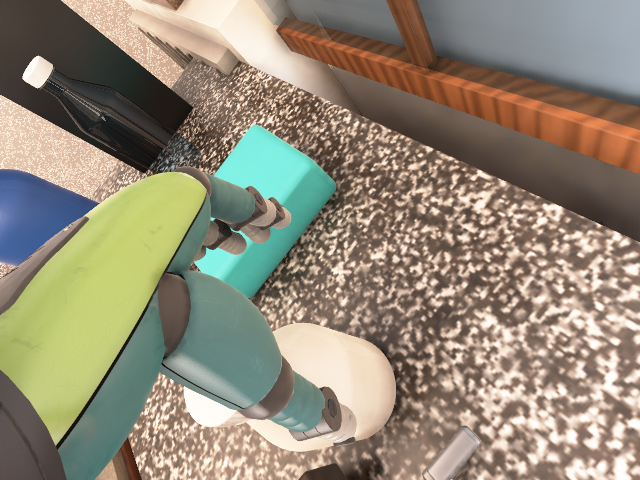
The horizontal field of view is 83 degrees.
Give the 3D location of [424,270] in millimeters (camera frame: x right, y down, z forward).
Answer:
(101, 29, 352)

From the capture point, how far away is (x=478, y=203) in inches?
13.67

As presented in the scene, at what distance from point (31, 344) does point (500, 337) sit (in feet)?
1.03

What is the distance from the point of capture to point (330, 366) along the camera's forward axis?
24.6cm

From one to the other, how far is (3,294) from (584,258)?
0.35 meters

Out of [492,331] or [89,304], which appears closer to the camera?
[89,304]

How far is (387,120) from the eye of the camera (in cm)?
79.4

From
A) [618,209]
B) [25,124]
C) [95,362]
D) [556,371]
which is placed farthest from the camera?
[25,124]

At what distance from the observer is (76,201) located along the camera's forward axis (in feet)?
1.49

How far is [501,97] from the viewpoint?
373mm

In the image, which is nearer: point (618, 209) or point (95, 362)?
point (95, 362)

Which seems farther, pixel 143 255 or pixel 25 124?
pixel 25 124

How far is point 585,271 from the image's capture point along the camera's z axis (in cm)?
28.5

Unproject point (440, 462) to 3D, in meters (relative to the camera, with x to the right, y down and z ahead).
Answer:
(0.078, 0.143, 0.234)

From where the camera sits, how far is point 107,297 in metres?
0.08

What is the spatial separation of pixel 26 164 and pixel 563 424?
1.95 metres

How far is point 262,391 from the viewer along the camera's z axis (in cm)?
11.1

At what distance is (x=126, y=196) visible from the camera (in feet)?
0.35

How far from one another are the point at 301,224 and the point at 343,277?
0.272ft

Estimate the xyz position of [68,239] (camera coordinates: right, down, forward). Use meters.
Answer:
(-0.063, 0.000, 0.091)

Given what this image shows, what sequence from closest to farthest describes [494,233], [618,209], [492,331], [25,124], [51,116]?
[492,331]
[494,233]
[618,209]
[51,116]
[25,124]

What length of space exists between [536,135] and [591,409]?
0.876 feet

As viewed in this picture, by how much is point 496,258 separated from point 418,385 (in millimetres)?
131
